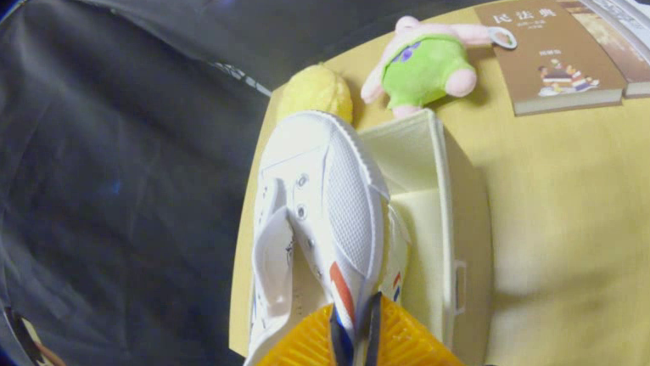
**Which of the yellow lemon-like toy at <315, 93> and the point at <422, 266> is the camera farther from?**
the yellow lemon-like toy at <315, 93>

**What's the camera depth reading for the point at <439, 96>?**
approx. 34.5 centimeters

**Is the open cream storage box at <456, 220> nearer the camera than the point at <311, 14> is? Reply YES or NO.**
YES

